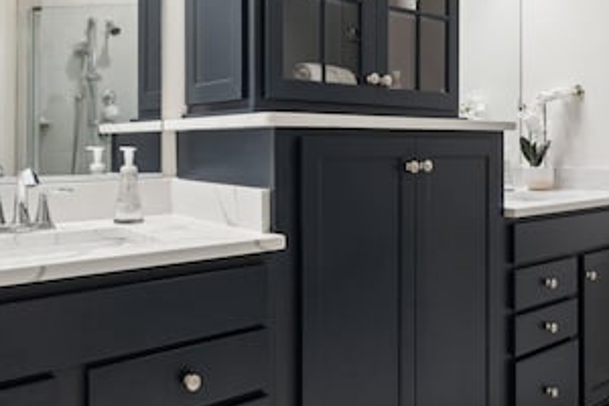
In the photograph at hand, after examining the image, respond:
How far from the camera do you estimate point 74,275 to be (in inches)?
43.3

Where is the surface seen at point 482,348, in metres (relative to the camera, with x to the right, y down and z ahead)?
(0.56, 0.45, 1.92)

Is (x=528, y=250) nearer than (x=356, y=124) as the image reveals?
No

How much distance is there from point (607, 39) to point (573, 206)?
893mm

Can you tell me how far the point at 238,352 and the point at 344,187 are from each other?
487 millimetres

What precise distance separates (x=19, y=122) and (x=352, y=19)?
96 cm

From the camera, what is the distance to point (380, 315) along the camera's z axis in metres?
1.63

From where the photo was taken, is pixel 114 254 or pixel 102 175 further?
pixel 102 175

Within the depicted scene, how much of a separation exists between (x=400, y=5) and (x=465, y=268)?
2.77ft

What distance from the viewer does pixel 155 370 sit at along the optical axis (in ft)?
3.97

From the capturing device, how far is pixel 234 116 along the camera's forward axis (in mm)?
1466

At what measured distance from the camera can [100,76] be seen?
5.63ft

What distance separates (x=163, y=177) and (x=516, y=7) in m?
2.04

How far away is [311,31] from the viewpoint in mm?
1622

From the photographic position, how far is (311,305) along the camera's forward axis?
4.91ft

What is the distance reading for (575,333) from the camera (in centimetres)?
228

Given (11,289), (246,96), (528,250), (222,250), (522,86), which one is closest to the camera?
(11,289)

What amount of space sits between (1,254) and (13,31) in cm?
59

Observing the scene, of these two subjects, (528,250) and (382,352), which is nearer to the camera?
(382,352)

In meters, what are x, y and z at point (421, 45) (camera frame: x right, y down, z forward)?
(0.37, -0.51, 1.88)

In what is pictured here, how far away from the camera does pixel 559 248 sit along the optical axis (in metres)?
2.18

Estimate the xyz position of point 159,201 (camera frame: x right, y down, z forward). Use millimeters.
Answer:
(-441, -8, 1817)

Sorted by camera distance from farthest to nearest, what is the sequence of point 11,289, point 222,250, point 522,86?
point 522,86, point 222,250, point 11,289
